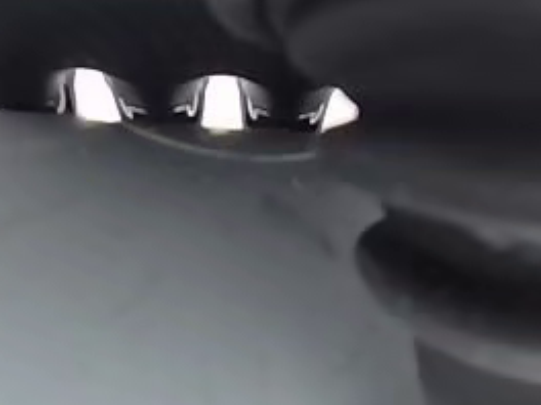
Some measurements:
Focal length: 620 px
So how far away from us is point [87, 31] in this picture? -> Close to 8.3 cm.
Out of point [513, 397] and point [351, 242], which is closer in? -> I'd say point [513, 397].
Tell me how far into the scene point [324, 13] sits, measured from the camera. -> I'd estimate 6.2 cm.
